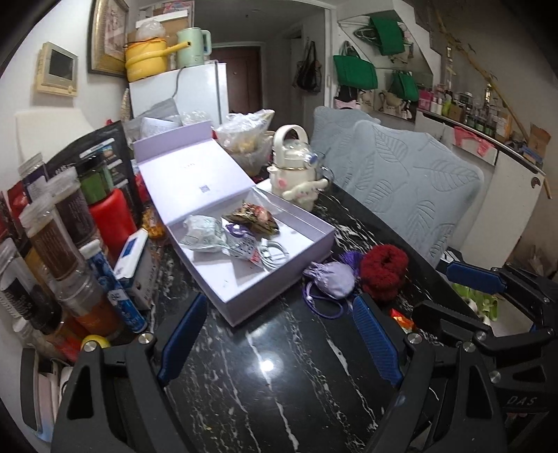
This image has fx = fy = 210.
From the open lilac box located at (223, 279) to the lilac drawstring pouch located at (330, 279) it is 17 centimeters.
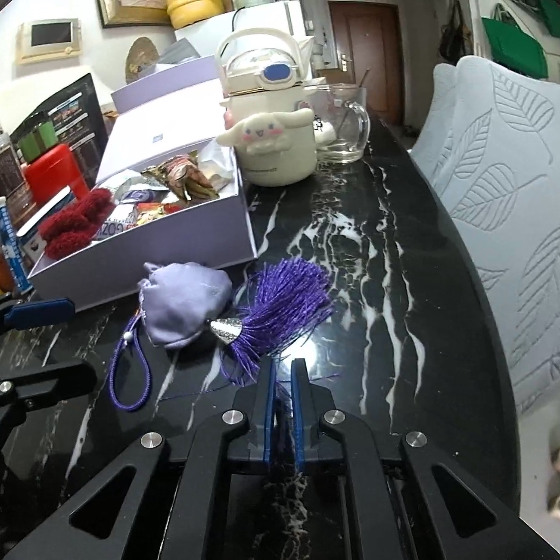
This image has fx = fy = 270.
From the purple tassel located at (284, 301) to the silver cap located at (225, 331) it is 4 centimeters.
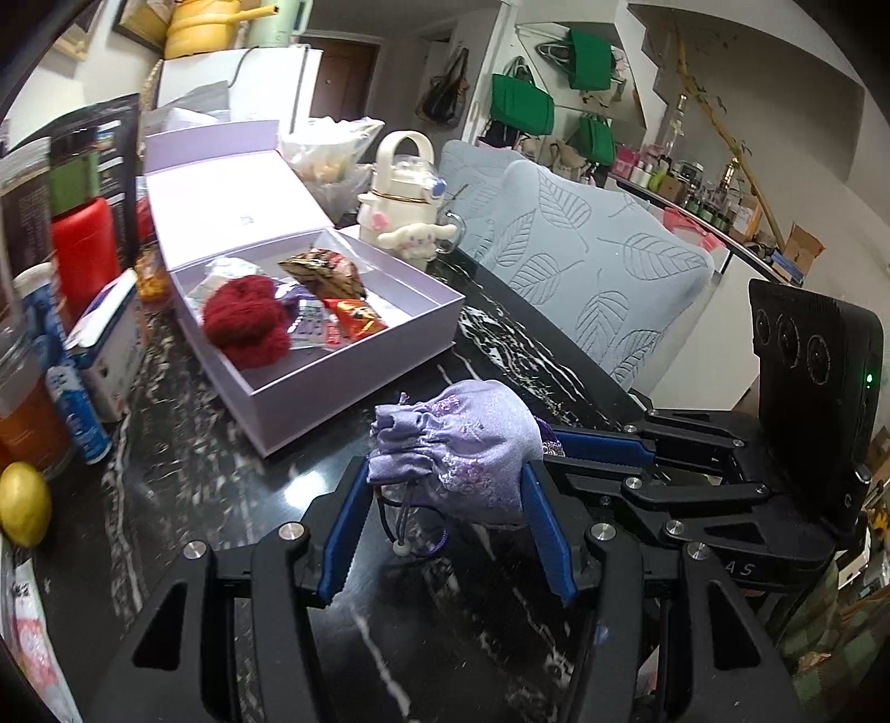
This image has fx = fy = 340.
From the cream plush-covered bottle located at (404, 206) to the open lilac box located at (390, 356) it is 19 centimeters.
